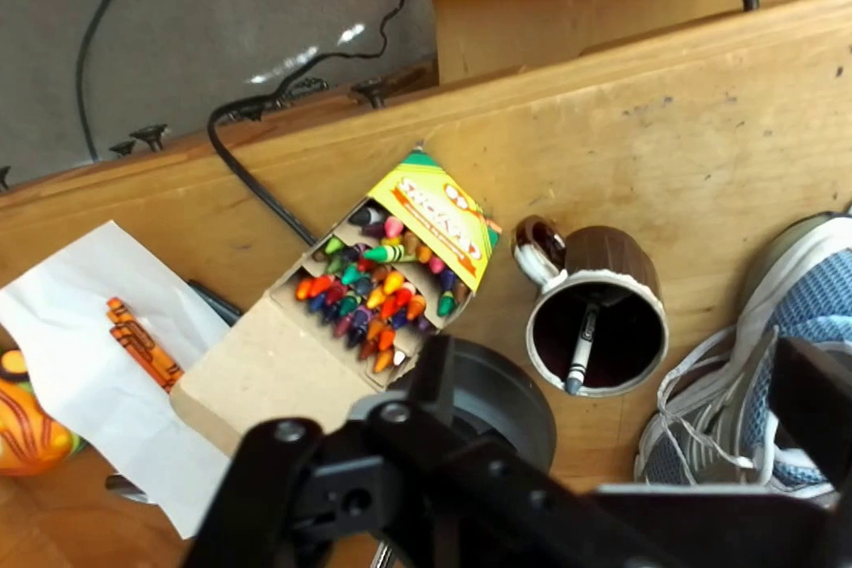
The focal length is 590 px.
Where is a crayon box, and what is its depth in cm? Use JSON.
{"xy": [442, 210], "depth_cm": 33.2}
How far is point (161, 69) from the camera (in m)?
1.182
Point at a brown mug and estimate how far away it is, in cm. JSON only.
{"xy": [611, 250], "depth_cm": 31.9}
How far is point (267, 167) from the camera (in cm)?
38.9
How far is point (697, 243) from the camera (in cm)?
36.3
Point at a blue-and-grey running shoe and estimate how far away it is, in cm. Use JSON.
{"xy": [833, 290], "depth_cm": 29.2}
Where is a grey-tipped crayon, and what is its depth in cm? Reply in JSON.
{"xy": [583, 343], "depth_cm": 32.0}
